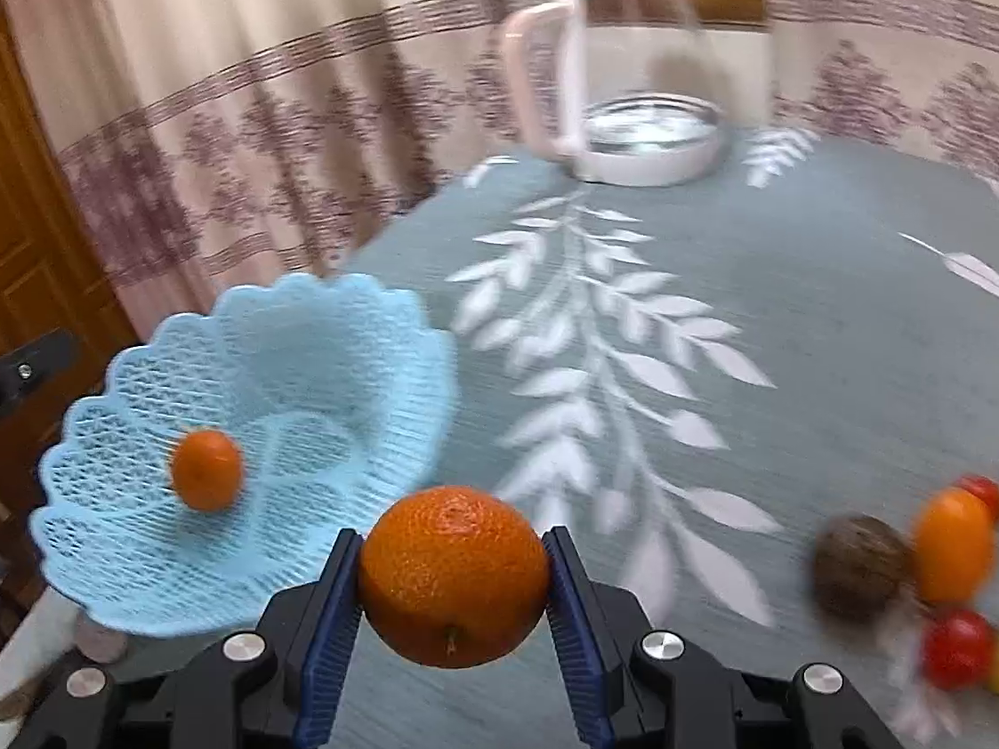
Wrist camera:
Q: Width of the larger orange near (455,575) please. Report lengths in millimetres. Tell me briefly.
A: Close to 38 millimetres.
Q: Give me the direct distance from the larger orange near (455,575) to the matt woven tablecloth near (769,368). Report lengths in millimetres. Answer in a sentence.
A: It's about 217 millimetres.
